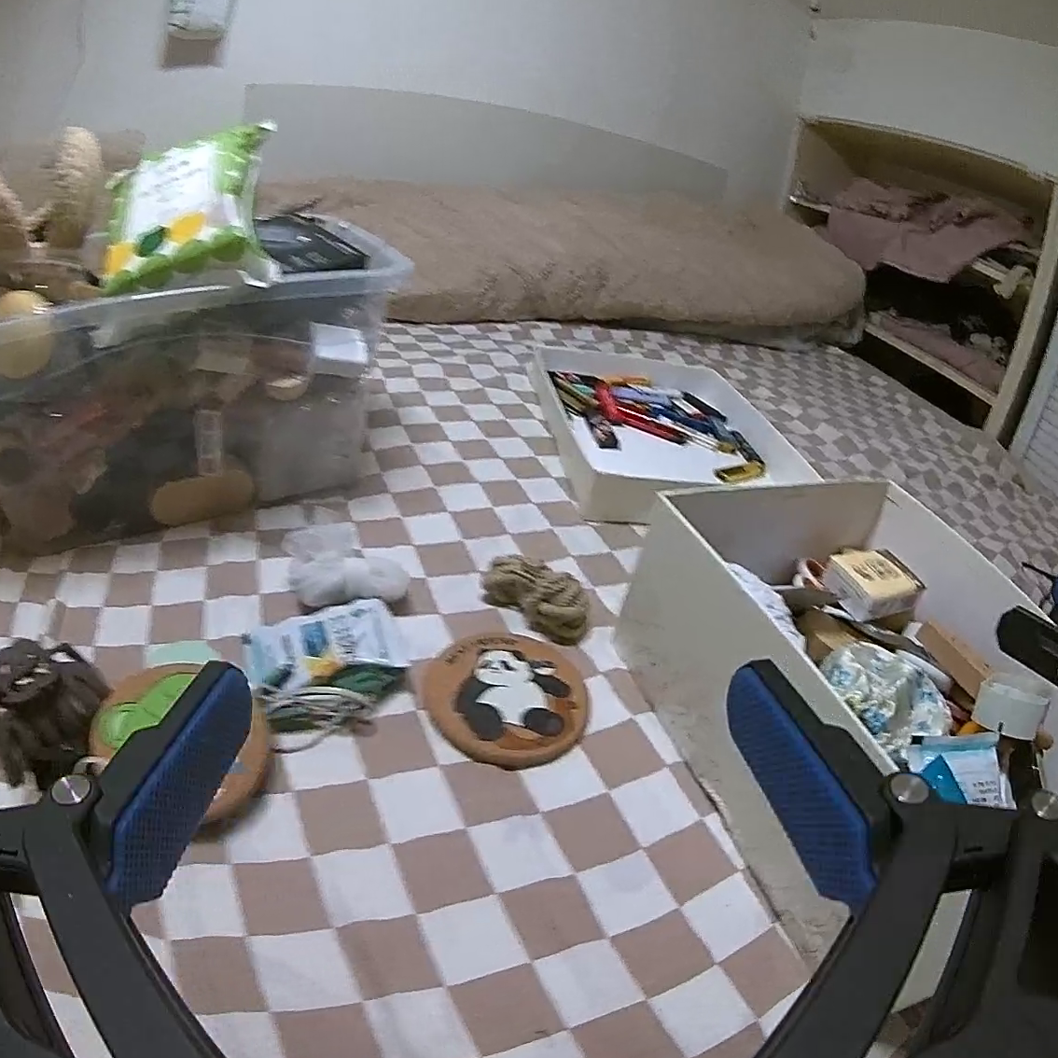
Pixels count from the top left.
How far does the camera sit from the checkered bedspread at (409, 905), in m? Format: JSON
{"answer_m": 0.21}
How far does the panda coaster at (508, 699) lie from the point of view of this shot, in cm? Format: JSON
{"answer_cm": 31}
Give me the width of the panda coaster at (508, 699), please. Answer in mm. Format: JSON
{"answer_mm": 96}
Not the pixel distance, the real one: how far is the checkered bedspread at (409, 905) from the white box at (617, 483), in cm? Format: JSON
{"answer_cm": 36}
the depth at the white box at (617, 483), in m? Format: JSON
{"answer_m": 0.47}
